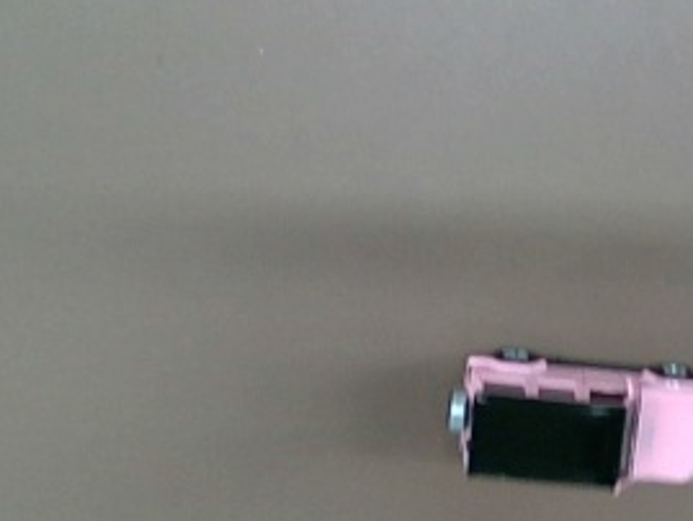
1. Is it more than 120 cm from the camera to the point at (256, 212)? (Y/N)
N
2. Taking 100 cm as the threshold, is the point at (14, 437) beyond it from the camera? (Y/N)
N
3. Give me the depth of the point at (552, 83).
The distance from the camera to the point at (552, 83) is 46.2 cm.
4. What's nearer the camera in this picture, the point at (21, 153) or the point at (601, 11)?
Between the point at (21, 153) and the point at (601, 11), the one that comes first in depth is the point at (601, 11).
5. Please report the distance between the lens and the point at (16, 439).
The distance from the camera to the point at (16, 439) is 55.6 cm.
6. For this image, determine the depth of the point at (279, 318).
In camera coordinates, the point at (279, 318) has a depth of 51.5 cm.
